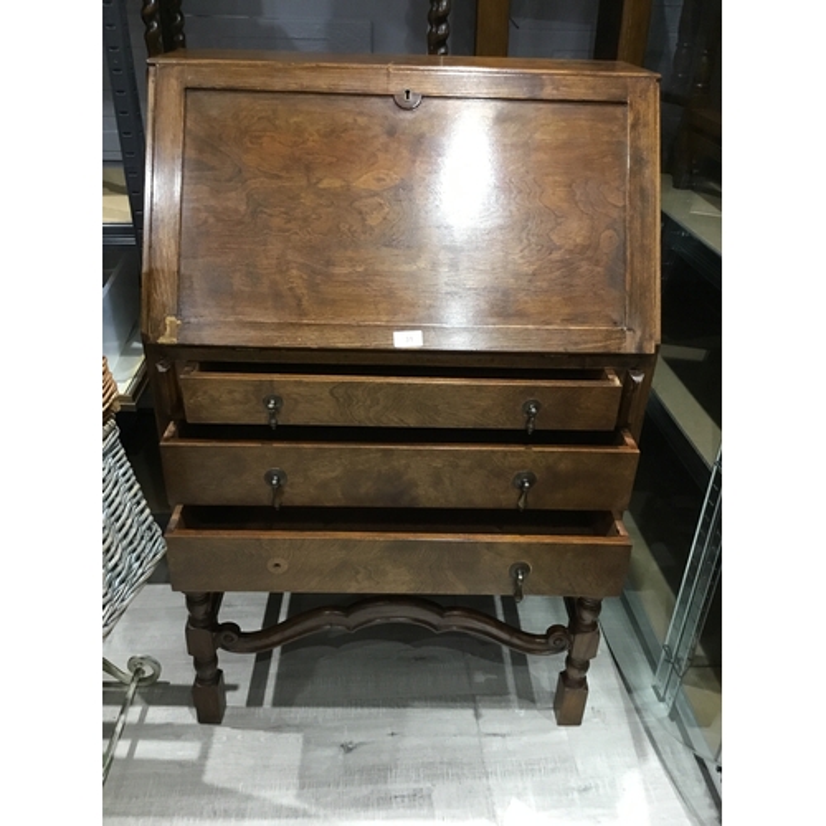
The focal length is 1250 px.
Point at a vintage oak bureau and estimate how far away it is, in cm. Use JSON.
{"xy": [400, 339], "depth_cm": 185.8}
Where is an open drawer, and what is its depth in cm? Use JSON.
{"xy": [398, 469], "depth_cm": 189.7}
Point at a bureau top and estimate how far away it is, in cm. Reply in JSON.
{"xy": [400, 205], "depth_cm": 188.6}
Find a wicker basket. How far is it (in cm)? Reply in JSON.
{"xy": [123, 521], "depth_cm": 188.8}
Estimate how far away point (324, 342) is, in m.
1.858
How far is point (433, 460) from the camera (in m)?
1.888
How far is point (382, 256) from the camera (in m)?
1.881
